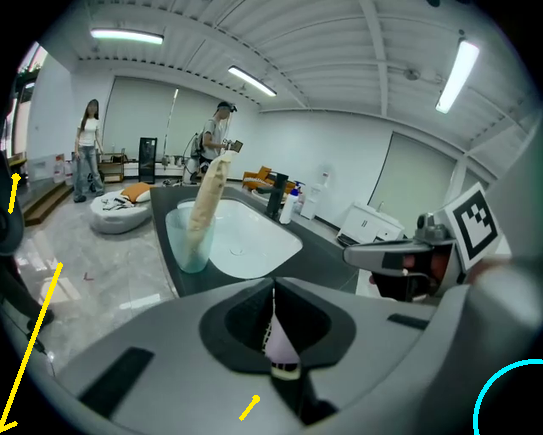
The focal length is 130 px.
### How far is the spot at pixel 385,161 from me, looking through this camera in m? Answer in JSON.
{"answer_m": 1.995}

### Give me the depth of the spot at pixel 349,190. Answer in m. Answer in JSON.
{"answer_m": 2.489}

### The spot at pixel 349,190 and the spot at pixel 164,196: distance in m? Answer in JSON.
{"answer_m": 2.988}

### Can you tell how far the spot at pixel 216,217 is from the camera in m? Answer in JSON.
{"answer_m": 0.537}

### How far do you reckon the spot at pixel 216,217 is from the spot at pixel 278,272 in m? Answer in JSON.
{"answer_m": 0.401}

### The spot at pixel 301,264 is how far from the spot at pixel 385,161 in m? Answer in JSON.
{"answer_m": 3.052}

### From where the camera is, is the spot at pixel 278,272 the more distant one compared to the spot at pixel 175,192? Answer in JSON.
{"answer": false}

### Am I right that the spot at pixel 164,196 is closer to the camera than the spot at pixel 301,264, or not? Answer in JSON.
{"answer": false}

